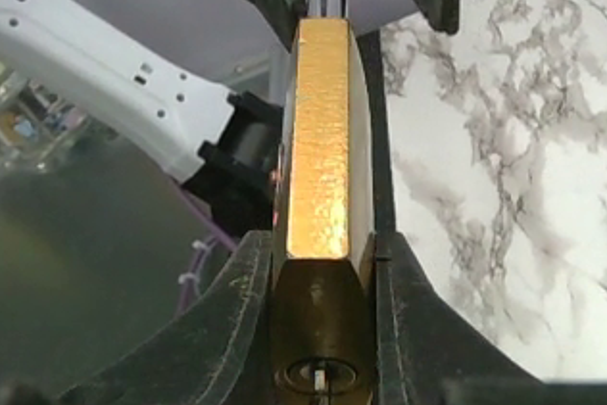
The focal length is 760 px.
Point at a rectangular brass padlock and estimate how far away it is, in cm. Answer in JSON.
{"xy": [325, 189], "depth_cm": 10.9}
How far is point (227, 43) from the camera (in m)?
0.851
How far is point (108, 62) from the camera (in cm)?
50.8
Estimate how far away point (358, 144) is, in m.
0.122
